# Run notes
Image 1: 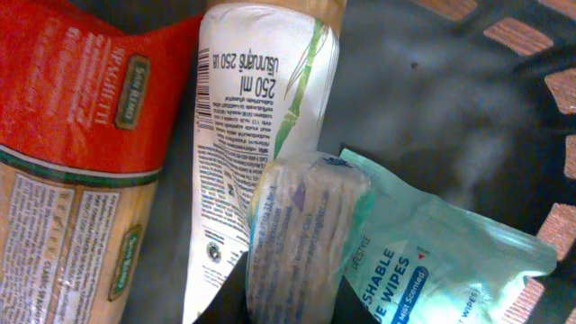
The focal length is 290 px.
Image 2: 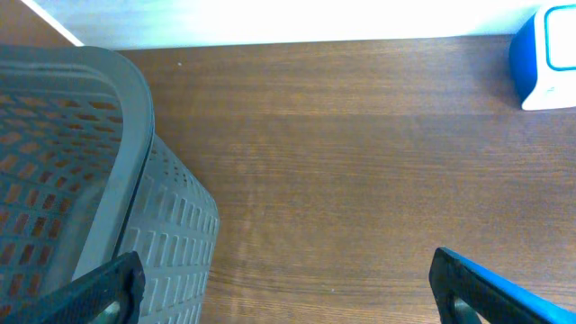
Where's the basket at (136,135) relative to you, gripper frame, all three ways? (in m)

left: 0.094, up: 0.009, forward: 0.097

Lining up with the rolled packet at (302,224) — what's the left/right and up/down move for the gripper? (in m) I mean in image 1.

right: 0.004, up: 0.033

